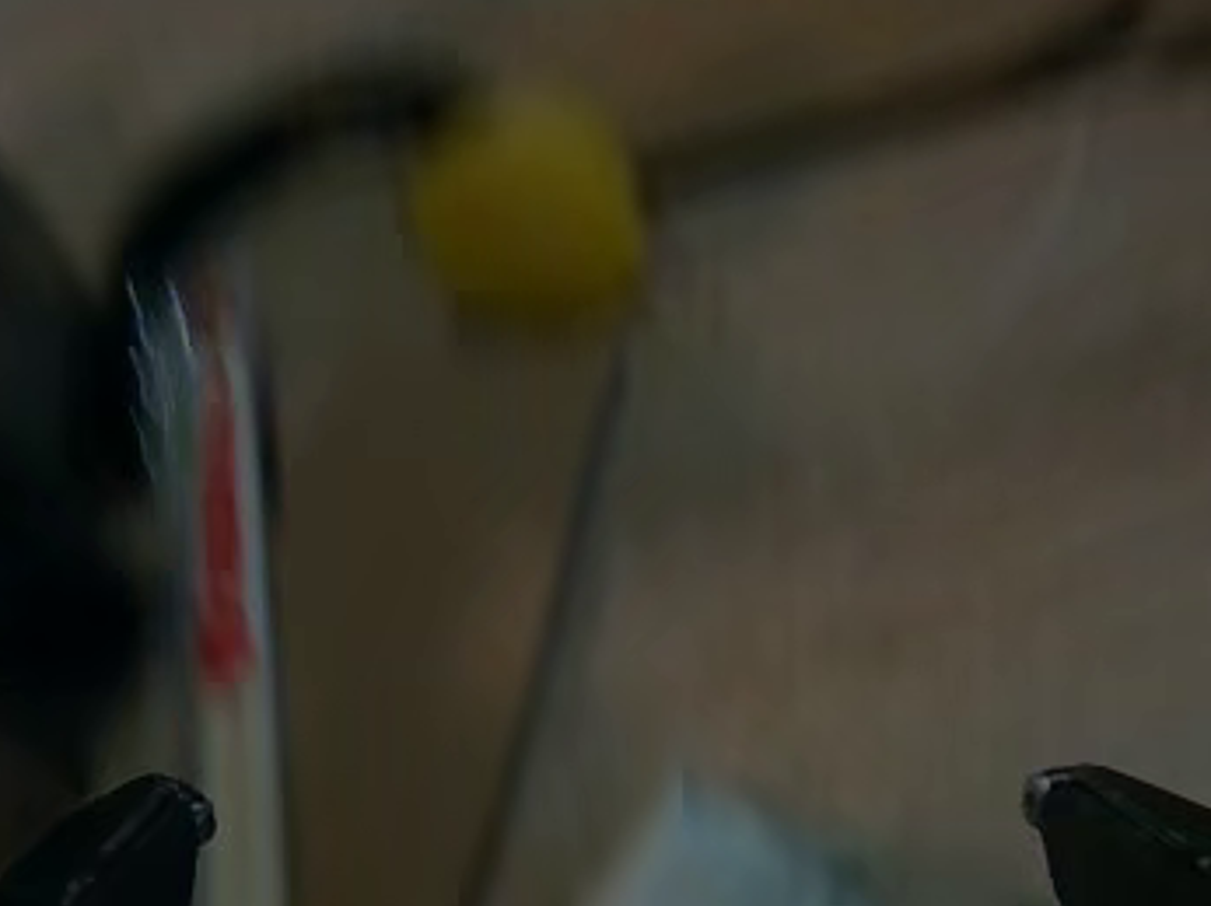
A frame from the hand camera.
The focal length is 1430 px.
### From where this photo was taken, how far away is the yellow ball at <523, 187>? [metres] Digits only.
0.182

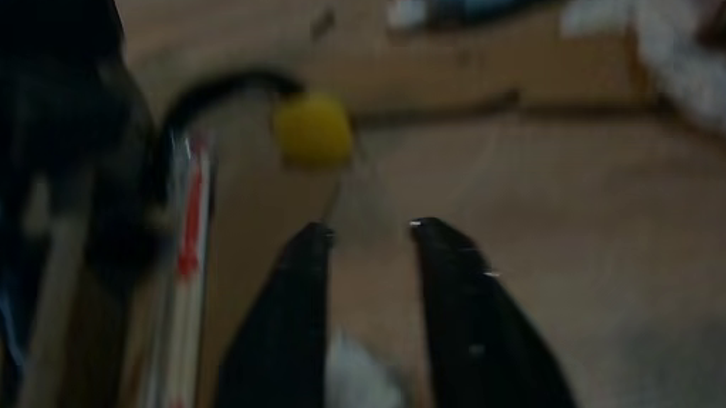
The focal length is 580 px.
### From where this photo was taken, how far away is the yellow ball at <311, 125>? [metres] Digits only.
0.219

